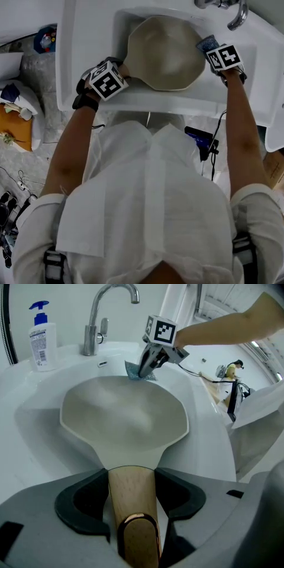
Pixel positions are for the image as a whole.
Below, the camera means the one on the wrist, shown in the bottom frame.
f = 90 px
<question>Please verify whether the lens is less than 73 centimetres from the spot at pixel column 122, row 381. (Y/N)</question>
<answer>Y.</answer>
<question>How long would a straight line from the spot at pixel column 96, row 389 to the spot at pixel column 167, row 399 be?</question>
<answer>About 23.1 centimetres.</answer>
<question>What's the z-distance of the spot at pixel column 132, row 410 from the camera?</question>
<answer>About 28.4 centimetres.</answer>
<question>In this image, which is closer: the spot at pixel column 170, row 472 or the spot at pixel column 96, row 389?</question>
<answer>The spot at pixel column 170, row 472.</answer>
